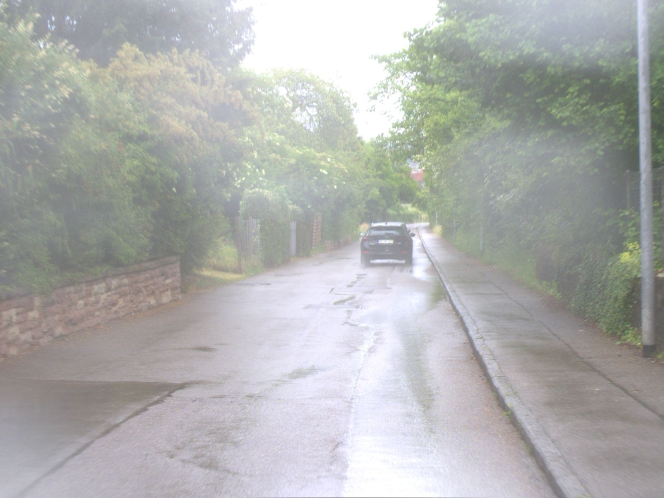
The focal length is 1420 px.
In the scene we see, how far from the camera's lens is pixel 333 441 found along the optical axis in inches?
402

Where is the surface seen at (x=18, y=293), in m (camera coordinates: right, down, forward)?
(-3.37, 0.47, 15.35)

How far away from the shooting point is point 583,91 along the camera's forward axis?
17.6m

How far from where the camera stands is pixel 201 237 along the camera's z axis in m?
27.5

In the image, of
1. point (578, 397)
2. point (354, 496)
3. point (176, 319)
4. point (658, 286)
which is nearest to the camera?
point (354, 496)

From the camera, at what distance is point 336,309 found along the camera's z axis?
25334 mm

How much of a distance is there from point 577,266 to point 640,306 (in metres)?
5.72

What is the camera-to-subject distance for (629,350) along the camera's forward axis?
604 inches

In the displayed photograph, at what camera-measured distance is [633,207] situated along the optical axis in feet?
62.0

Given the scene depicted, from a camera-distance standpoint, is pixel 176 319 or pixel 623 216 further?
pixel 176 319

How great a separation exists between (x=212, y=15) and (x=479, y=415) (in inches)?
598

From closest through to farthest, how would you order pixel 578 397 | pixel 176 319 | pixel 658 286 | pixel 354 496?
pixel 354 496 < pixel 578 397 < pixel 658 286 < pixel 176 319

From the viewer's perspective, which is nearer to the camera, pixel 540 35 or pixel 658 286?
pixel 658 286

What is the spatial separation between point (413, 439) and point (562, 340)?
6939mm

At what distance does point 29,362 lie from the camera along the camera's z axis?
15.3 metres

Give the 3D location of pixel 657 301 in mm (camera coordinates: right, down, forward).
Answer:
(3218, 512, 14007)

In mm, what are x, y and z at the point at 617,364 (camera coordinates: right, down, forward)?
(2861, 1151, 14192)

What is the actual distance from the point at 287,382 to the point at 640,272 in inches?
177

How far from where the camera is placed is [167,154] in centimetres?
2257

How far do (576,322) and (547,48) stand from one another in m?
3.99

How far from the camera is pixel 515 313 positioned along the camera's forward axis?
71.2ft

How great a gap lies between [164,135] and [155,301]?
271 centimetres

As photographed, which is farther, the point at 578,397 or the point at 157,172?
the point at 157,172
